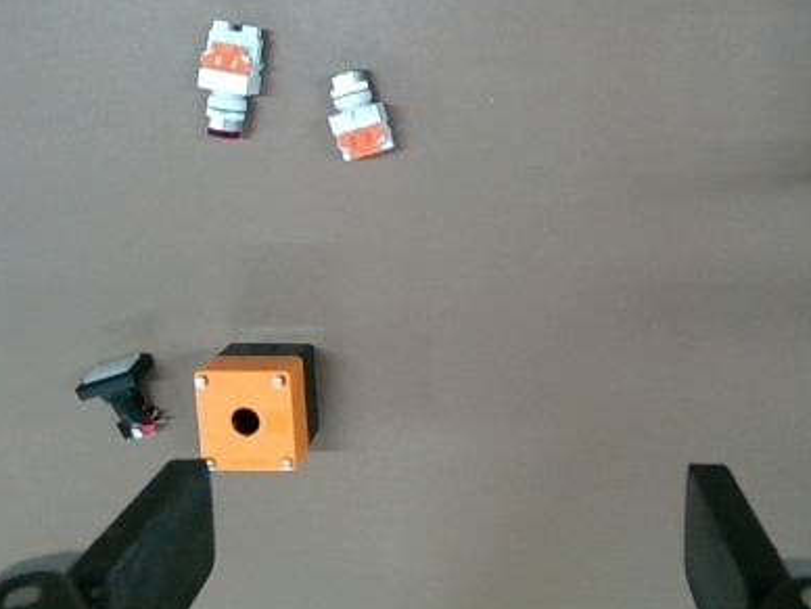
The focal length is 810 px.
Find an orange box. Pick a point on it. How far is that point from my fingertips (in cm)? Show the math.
Where the fingertips would meet: pixel (449, 510), depth ≈ 16.4 cm
Orange box: pixel (258, 388), depth ≈ 58.3 cm
Forward = object depth - fingertip depth = 58.3 - 16.4 = 41.9 cm
Right of the fingertips ≈ -16.4 cm
Down from the fingertips ≈ 7.1 cm
Distance = √(forward² + right² + down²) = √(41.9² + (-16.4)² + 7.1²) = 45.6 cm
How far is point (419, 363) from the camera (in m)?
0.636
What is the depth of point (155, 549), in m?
0.127
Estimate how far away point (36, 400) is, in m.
0.659
